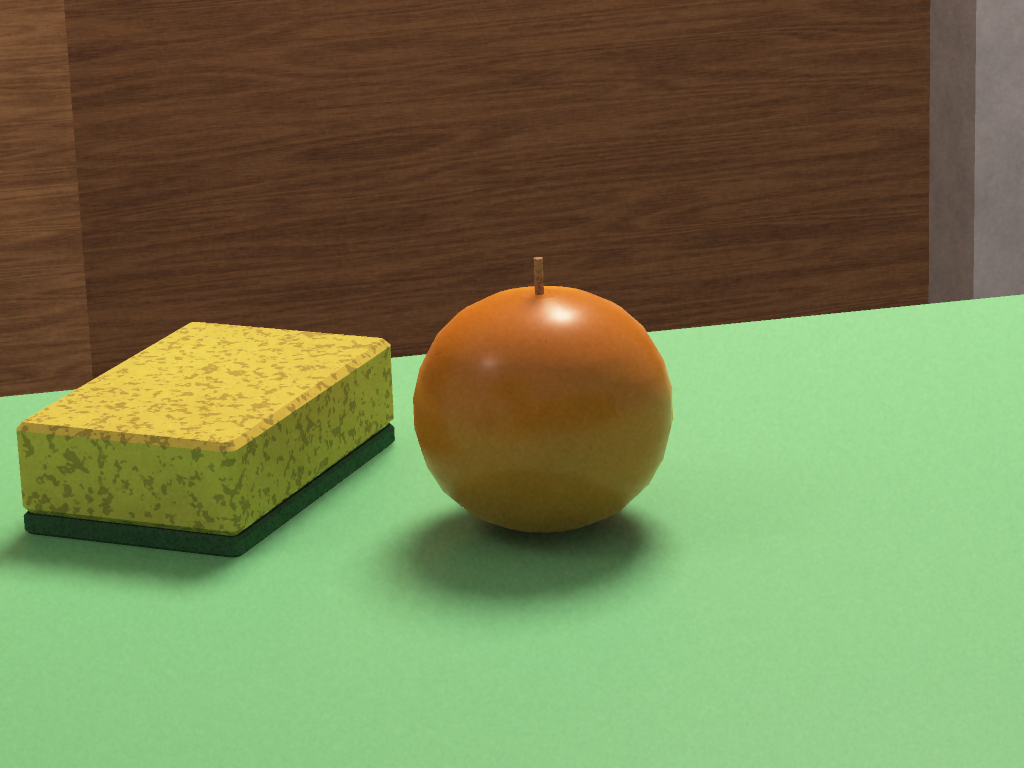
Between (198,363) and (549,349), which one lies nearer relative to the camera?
(549,349)

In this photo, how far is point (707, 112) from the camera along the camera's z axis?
3231mm

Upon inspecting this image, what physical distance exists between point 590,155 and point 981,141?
15.31 inches

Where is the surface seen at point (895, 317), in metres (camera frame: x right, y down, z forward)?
(0.129, -0.022, 1.082)

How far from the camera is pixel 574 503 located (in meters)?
0.868

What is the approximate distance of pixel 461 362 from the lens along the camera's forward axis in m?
0.867

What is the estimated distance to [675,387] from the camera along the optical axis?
101.6 centimetres

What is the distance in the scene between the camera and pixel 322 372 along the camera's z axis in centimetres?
93.2

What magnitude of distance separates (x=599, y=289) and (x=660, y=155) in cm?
14.9

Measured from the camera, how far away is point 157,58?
3.046m

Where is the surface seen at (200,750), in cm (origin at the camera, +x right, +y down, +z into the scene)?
(-7.4, 8.7, 75.9)

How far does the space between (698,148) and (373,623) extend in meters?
2.435

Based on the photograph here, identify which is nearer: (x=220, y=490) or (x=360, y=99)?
(x=220, y=490)

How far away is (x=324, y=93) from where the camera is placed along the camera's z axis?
3.105 m

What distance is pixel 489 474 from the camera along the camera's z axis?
0.864 meters

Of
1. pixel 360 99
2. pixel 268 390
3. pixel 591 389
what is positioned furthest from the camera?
pixel 360 99

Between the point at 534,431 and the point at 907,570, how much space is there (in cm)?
10.6
